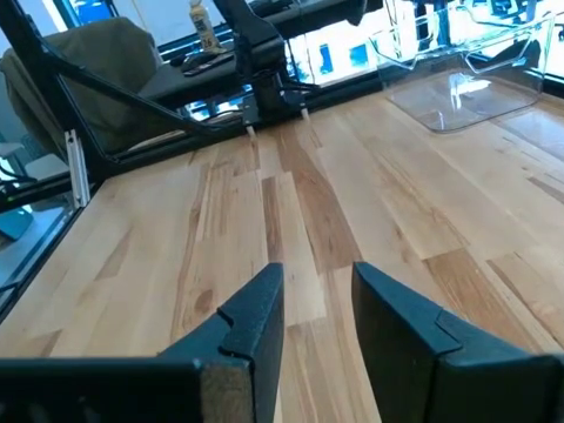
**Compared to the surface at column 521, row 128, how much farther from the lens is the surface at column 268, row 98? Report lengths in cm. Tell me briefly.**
Something like 25.8 centimeters.

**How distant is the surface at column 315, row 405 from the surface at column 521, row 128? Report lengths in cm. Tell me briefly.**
Roughly 40.9 centimeters in a straight line.

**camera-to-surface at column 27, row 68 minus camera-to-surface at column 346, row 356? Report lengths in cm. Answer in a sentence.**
I'd say 38.0 centimeters.

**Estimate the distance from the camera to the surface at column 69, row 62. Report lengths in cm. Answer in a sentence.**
The depth is 66.0 centimeters.

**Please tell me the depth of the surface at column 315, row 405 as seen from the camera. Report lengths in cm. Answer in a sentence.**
The surface at column 315, row 405 sits about 24.3 centimeters away.

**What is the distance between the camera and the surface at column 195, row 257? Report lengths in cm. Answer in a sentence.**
Its depth is about 42.7 centimeters.

